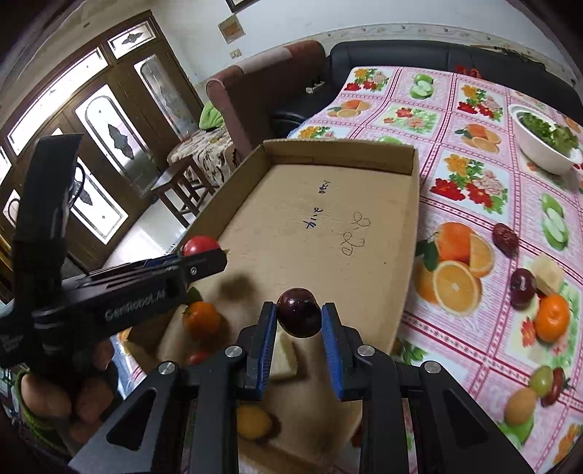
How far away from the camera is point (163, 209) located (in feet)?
7.482

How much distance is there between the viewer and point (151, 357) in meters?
0.167

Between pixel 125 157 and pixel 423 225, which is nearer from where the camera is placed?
pixel 423 225

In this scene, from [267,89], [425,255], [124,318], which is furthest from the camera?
[267,89]

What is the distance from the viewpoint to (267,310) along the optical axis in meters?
0.112

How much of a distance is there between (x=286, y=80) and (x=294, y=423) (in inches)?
62.66

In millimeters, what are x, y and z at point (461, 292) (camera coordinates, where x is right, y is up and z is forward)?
(128, -33, 140)

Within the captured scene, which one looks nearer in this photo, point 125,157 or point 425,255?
point 425,255

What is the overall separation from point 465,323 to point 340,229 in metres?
0.138

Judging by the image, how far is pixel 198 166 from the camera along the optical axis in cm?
175.2

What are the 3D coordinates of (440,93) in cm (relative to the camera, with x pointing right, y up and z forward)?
(27.2, 30.0, 28.2)

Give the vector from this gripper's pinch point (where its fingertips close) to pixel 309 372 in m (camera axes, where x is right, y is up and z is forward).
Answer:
(0.008, -0.049, 0.012)

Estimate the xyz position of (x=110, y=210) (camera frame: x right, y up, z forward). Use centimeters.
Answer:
(-239.1, 51.9, 210.5)

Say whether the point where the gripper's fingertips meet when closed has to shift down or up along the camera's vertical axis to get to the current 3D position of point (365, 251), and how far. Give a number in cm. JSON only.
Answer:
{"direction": "up", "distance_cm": 3.6}

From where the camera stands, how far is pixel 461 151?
220 mm

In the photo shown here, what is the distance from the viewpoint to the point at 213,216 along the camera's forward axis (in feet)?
0.802

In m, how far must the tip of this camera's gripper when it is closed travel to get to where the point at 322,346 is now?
0.042

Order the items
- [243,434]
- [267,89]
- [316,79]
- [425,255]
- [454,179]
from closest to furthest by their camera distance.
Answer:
[243,434] < [425,255] < [454,179] < [267,89] < [316,79]

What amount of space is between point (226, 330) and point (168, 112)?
10.568 feet

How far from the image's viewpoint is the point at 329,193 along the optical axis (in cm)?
23.9

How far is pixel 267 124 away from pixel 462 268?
1384 millimetres

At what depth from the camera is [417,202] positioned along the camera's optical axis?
0.516 feet

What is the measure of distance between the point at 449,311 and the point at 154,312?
0.613ft

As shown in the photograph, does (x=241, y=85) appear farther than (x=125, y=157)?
No

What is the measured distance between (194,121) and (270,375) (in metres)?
3.427

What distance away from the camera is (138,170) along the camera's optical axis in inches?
87.12

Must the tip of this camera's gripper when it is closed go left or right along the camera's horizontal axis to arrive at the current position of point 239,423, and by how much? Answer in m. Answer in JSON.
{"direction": "left", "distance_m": 0.039}
